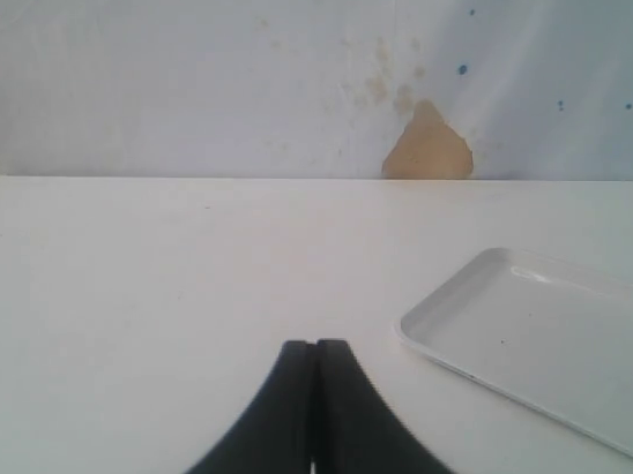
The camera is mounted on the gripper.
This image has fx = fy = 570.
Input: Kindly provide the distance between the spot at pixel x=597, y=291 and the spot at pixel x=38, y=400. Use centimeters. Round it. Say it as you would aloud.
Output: Forty-four centimetres
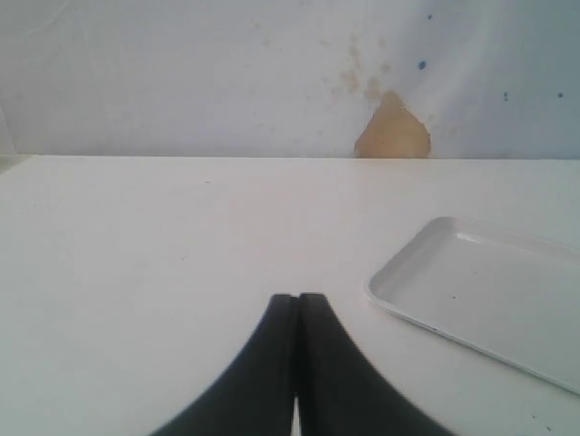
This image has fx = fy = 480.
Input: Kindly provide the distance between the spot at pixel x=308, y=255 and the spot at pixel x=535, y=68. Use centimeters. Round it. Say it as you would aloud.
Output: Thirty-nine centimetres
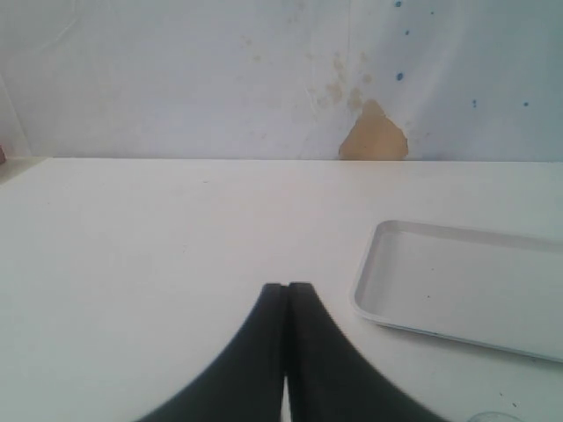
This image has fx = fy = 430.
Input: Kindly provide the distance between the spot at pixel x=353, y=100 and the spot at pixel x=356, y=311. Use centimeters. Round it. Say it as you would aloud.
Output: Thirty-eight centimetres
